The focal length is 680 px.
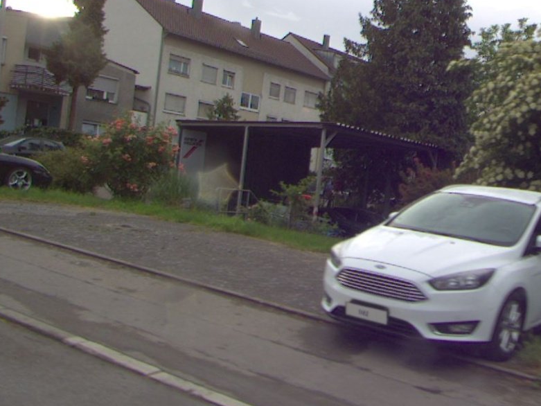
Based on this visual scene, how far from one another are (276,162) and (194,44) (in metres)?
21.9

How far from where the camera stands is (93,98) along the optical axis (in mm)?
41705

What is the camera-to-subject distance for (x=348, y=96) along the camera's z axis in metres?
29.7

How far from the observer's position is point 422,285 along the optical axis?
535cm

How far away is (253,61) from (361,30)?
24140mm

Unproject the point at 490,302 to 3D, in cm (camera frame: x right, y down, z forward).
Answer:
(175, 78, 531)

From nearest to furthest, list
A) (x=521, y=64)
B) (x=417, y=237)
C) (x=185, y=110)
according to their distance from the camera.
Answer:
(x=417, y=237) < (x=521, y=64) < (x=185, y=110)

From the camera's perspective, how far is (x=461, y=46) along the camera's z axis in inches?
1147

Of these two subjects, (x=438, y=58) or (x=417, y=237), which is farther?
(x=438, y=58)

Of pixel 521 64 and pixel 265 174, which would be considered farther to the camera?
pixel 265 174

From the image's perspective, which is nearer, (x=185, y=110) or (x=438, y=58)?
(x=438, y=58)

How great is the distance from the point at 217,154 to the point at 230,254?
62.5 ft

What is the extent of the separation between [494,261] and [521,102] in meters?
5.84

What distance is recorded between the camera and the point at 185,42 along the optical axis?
50515mm

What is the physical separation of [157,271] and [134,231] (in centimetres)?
336

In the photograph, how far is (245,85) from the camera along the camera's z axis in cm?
5505

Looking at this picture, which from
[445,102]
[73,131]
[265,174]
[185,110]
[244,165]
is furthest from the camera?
[185,110]

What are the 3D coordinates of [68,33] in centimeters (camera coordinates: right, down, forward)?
(-1043, -873, 3937)

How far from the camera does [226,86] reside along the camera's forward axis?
53.6m

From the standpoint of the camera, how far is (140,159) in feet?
60.9

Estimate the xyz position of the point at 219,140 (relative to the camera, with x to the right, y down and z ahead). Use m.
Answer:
(-1.99, -2.50, 29.32)

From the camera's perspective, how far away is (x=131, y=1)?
2020 inches

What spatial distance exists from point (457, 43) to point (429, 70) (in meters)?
2.19
